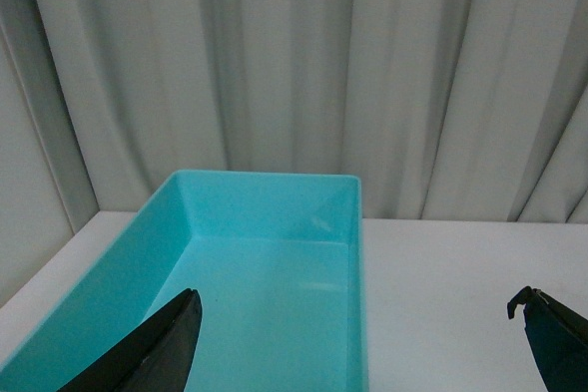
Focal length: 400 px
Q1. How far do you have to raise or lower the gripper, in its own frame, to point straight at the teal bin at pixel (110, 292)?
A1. 7.2in down

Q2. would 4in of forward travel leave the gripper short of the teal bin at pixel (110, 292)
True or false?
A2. true

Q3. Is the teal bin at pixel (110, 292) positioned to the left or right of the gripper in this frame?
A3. left

